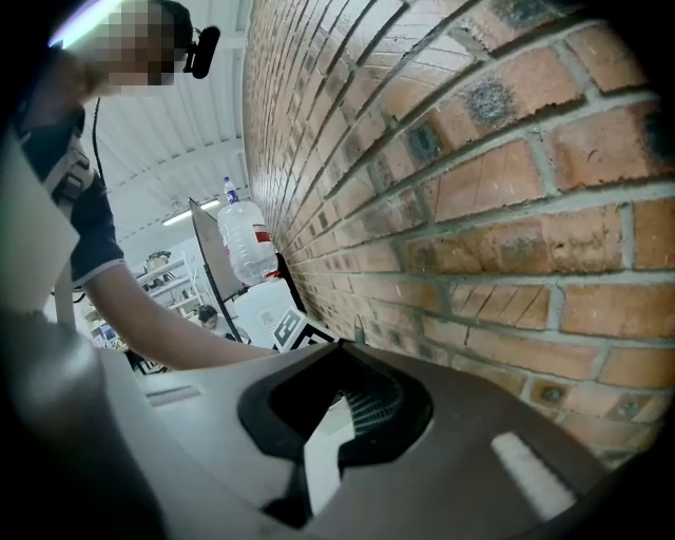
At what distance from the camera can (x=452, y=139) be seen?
105 mm

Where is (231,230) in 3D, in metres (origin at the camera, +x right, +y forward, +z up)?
(-0.554, 0.709, 0.181)

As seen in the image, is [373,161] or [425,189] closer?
[425,189]

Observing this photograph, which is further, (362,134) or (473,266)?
(362,134)

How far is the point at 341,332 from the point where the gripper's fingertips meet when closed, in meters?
0.629

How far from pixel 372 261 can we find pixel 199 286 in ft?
13.023

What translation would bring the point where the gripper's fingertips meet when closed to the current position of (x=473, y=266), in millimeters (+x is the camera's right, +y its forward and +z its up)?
(145, 32, 53)

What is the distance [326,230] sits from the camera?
1.363 ft

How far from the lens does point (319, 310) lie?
3.026ft

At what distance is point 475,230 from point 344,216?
23.7 centimetres

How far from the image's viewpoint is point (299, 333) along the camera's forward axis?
0.671ft

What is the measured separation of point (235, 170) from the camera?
2402 mm

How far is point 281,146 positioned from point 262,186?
82.2cm

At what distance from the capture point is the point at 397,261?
9.32 inches

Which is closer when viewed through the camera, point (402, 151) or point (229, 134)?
point (402, 151)

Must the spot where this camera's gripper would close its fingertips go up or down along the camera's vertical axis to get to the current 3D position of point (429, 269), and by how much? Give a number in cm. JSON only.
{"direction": "up", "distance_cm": 4.9}

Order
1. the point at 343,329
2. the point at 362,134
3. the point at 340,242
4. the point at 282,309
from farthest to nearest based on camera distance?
the point at 282,309, the point at 343,329, the point at 340,242, the point at 362,134

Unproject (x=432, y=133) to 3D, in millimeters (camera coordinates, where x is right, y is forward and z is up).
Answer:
(91, 117, 131)

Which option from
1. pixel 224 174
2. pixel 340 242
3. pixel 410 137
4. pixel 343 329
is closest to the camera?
pixel 410 137

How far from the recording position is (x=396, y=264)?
242mm

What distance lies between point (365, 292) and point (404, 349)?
152mm

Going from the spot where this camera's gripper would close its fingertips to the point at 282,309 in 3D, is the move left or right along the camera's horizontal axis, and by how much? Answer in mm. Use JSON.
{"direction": "left", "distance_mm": 279}

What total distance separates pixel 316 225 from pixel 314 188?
0.110 metres

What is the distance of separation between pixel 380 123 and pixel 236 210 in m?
0.818

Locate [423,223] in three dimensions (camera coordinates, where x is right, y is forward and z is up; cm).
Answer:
(9.8, 17.4, 5.1)

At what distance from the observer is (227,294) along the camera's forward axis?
120.5cm

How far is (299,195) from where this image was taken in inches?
19.42
